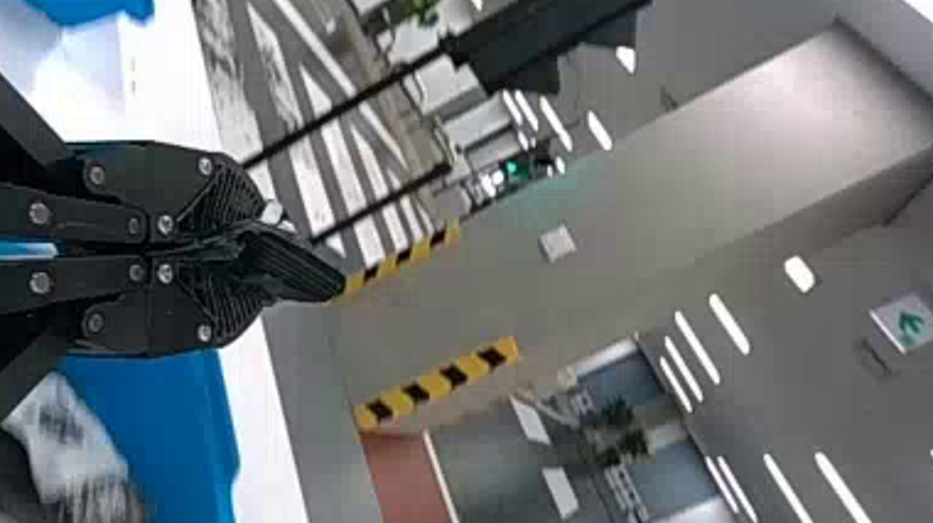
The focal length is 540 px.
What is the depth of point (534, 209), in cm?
248.0
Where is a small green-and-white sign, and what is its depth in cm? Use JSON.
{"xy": [904, 317], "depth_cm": 260.2}
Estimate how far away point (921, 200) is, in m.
2.353
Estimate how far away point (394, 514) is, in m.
2.487
